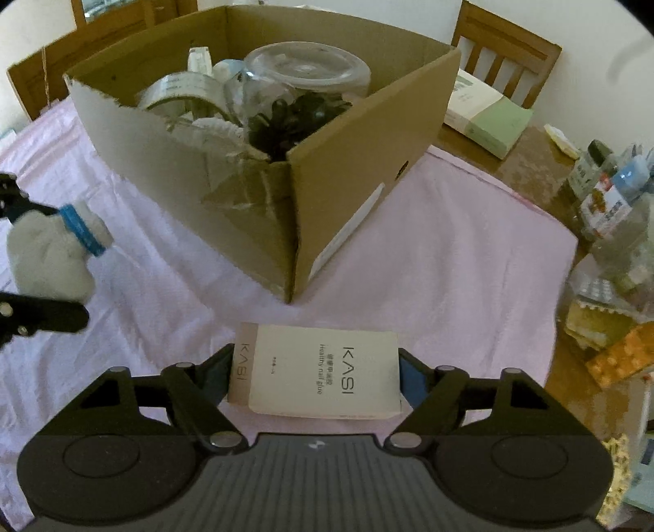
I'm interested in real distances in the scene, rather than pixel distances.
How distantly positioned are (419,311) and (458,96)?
0.301m

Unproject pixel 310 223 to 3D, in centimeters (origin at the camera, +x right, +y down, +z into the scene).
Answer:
(-0.2, -2.2, 11.3)

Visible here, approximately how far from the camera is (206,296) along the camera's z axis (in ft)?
0.567

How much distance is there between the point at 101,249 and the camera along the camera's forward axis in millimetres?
131

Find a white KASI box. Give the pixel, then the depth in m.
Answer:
(319, 373), 0.114 m

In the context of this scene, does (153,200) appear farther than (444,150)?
No

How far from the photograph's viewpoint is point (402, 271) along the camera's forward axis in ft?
0.621

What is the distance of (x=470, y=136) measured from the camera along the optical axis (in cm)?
27.8

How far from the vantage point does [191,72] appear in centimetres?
17.1

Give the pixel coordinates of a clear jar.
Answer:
[302,82]

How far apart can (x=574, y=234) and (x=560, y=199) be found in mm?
59

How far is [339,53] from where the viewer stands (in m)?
0.103

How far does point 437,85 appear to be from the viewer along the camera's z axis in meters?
0.157

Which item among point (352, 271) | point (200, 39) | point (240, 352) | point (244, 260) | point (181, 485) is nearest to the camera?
point (181, 485)

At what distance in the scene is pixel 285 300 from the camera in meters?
0.171

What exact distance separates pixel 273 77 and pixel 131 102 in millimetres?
269

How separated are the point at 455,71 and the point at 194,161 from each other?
20.5cm

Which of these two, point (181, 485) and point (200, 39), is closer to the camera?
point (181, 485)

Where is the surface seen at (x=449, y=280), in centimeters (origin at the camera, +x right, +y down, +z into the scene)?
(8.7, -0.1, 18.8)

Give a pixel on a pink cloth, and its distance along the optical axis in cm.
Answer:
(449, 254), 19.8 cm
